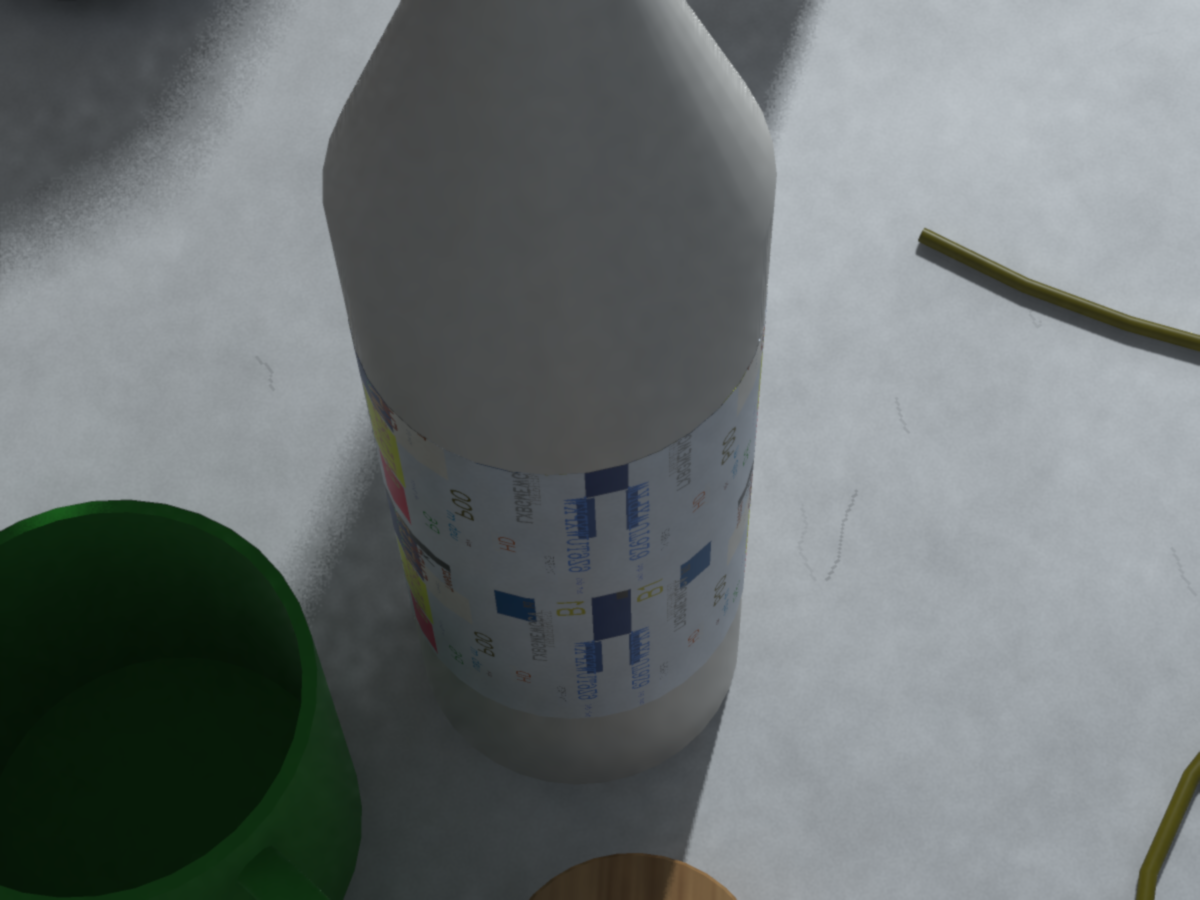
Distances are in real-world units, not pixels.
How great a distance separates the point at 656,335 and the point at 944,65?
0.949ft

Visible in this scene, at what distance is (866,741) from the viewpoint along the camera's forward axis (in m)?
0.52

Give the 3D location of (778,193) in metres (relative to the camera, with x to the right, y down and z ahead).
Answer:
(0.048, -0.069, 0.597)

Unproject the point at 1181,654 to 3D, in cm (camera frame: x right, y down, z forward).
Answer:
(13.8, 4.9, 52.9)

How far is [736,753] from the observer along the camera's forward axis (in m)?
0.52

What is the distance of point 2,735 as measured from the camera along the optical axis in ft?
1.67

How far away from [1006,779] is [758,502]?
3.59 inches

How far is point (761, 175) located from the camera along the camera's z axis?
364 millimetres

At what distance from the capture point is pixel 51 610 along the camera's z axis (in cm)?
49.3

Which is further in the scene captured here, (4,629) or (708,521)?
(4,629)

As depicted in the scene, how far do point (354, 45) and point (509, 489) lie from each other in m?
0.27

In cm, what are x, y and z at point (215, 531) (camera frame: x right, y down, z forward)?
(-8.0, 1.7, 46.2)

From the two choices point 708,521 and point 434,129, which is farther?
point 708,521

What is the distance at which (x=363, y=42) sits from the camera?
0.62m

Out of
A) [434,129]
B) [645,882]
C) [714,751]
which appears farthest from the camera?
[714,751]

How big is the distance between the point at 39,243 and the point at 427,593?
0.20 metres

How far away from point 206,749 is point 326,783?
0.216 ft

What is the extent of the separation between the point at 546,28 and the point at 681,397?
8.1 cm

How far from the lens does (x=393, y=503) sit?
0.44 m

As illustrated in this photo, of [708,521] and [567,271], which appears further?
[708,521]

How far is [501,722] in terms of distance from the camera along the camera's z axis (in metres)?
0.49

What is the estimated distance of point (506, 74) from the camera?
323 mm

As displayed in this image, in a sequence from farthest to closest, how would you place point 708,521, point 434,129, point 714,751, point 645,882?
point 714,751 > point 645,882 > point 708,521 > point 434,129
